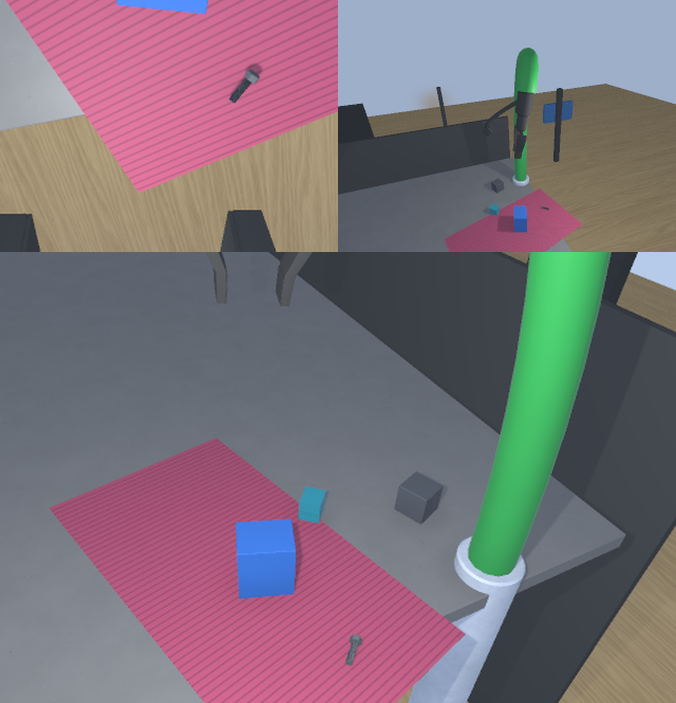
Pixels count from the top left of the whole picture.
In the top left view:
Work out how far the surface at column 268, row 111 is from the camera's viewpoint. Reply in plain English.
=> The range from the camera to the surface at column 268, row 111 is 50.9cm.
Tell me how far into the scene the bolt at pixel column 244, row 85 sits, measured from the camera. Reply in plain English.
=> The distance between the lens and the bolt at pixel column 244, row 85 is 48.4cm.
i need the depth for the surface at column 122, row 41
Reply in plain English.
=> The estimated depth of the surface at column 122, row 41 from the camera is 46.9cm.
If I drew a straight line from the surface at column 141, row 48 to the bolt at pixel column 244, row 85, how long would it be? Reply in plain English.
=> The surface at column 141, row 48 and the bolt at pixel column 244, row 85 are 10.4cm apart.
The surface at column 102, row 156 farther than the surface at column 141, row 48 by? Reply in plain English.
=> Along the optical axis, the surface at column 102, row 156 is offset behind the surface at column 141, row 48 by 109.7cm.
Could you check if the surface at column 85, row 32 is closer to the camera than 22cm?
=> no
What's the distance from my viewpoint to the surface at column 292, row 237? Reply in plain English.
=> The surface at column 292, row 237 sits 174.9cm from the camera.
